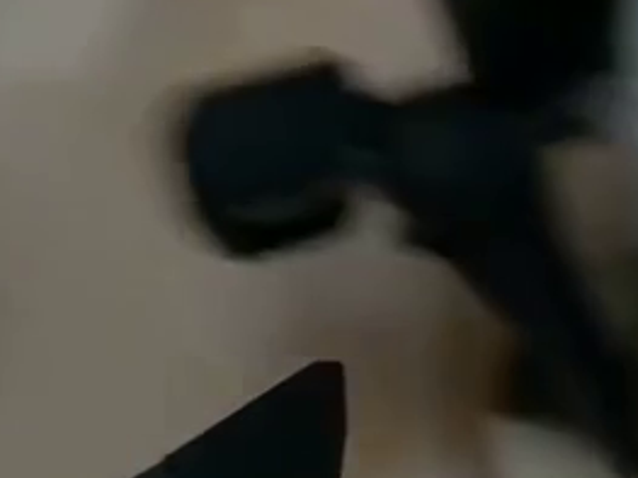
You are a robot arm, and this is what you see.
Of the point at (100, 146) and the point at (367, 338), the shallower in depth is the point at (367, 338).
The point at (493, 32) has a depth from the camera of 15.3 cm.
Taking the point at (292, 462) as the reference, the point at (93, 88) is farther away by 21.9 cm.
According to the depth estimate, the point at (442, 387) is 20.6 cm from the camera.
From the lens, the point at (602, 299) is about 20.8 cm away.
